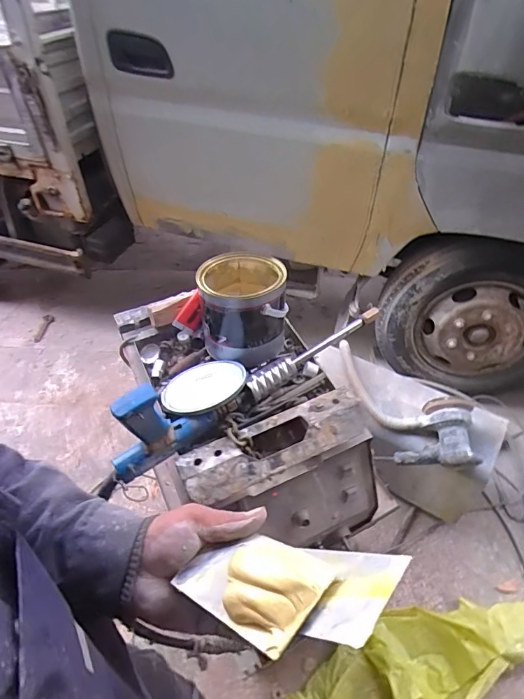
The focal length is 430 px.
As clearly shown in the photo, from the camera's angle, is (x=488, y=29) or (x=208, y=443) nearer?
(x=208, y=443)

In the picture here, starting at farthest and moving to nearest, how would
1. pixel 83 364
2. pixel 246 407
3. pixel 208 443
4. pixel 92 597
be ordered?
pixel 83 364, pixel 246 407, pixel 208 443, pixel 92 597

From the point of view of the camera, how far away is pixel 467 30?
3.329 feet

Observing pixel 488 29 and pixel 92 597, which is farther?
pixel 488 29

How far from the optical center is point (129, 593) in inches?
14.35

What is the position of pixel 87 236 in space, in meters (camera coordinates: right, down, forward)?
(-0.817, -0.529, 1.993)

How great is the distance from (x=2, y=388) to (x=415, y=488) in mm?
1853

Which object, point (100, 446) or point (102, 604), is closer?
point (102, 604)

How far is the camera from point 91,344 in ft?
6.98

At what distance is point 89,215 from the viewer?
1.83m

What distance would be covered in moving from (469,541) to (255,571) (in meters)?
1.41

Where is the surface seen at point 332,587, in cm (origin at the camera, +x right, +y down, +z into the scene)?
(5.1, 17.2, 30.8)

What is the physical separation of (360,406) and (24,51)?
6.133 ft

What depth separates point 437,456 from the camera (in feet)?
3.91

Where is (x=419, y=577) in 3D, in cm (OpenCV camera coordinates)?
(50.0, 72.4, 135.0)

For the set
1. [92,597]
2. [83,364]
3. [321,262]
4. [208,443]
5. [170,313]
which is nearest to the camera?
[92,597]

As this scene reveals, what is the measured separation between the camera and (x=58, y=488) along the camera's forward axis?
41.5 cm

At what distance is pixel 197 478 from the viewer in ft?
2.09

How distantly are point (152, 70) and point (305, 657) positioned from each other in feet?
6.16

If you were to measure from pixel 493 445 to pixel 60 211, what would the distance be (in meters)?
1.93

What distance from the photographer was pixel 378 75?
1.38m

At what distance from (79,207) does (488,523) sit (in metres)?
2.00

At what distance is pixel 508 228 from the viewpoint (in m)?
1.25
